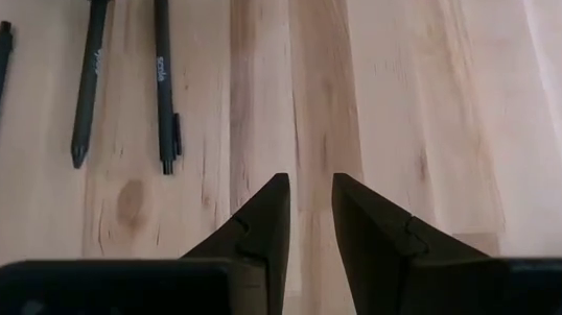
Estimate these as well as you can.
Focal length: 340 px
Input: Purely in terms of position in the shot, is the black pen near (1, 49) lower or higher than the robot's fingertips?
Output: Higher
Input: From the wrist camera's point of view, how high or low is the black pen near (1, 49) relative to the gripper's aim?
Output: Up by 2.4 cm
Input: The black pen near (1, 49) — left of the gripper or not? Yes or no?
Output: Yes
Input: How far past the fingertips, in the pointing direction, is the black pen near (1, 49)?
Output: 15.6 cm
